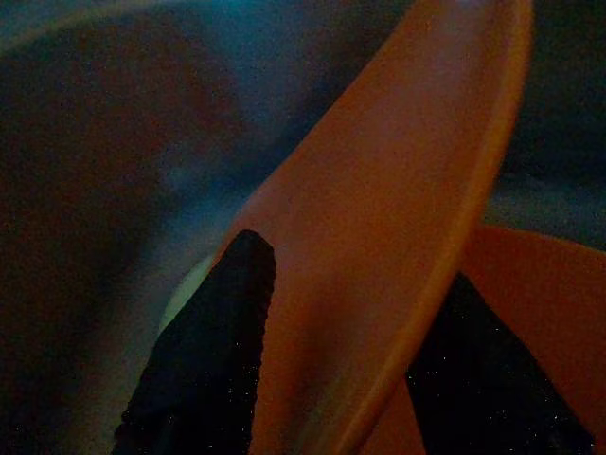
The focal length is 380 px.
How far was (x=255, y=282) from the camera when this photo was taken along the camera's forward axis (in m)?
0.078

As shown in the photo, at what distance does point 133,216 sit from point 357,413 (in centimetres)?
22.1

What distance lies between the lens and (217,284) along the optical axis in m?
0.075

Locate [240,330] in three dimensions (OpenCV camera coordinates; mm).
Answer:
(-11, 19, 66)

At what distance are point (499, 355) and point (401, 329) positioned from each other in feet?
0.062

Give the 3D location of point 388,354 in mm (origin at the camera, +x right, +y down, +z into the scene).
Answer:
(13, 20, 57)

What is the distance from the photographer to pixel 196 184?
253 millimetres

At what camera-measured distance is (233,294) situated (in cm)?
7.2

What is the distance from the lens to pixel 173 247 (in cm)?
25.7

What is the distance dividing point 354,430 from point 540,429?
26mm

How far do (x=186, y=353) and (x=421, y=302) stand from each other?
1.50 inches

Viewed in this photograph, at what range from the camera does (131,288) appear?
0.242m

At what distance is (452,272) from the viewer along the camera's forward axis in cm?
5.8

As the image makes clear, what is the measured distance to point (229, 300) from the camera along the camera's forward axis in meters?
0.071

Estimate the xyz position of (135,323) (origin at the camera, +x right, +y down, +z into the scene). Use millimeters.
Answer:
(-104, 63, 236)

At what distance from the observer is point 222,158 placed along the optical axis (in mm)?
249

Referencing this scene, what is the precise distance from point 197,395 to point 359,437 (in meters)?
0.025
